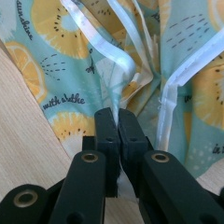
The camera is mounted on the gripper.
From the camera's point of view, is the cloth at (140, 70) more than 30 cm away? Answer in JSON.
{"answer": false}
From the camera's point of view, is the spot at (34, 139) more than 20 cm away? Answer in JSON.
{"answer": false}
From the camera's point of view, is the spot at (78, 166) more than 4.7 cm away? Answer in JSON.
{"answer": true}
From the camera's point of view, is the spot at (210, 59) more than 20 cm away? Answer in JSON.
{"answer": false}
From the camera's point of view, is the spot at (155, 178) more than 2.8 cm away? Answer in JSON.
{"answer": true}
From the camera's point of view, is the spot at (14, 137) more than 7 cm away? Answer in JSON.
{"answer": true}
